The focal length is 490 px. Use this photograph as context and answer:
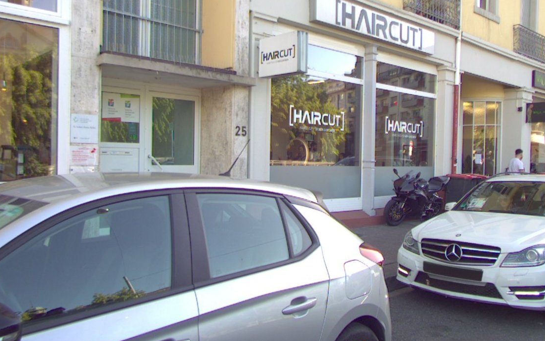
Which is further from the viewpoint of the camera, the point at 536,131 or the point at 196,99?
the point at 536,131

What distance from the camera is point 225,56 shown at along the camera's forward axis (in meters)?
7.78

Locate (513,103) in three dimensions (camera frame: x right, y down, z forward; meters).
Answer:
(7.55, -2.02, 15.56)

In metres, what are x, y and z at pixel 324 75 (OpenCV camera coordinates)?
(0.97, -1.74, 9.33)

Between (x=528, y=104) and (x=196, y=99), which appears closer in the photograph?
(x=196, y=99)

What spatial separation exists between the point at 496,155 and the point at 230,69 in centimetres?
1251

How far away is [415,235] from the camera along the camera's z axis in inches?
228

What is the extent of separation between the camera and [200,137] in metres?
8.28

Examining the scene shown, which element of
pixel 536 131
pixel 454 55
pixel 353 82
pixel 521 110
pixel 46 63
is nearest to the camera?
pixel 46 63

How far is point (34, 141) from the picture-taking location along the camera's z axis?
23.7 feet

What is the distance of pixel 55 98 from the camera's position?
6046mm

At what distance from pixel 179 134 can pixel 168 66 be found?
7.59 ft

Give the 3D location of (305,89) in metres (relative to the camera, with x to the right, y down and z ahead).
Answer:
(1.05, -2.56, 16.06)

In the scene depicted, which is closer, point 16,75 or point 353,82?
point 16,75

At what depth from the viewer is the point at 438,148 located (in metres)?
12.3

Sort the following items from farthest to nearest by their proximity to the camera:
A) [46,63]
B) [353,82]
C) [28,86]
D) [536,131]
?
1. [536,131]
2. [353,82]
3. [28,86]
4. [46,63]

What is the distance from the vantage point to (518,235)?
498cm

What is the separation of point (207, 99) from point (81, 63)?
99.5 inches

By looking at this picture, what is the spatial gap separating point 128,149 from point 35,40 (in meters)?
2.10

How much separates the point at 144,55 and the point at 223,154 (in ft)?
6.37

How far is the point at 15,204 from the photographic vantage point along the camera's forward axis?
72.6 inches

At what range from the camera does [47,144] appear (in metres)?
6.70

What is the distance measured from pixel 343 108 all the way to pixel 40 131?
5.91 m
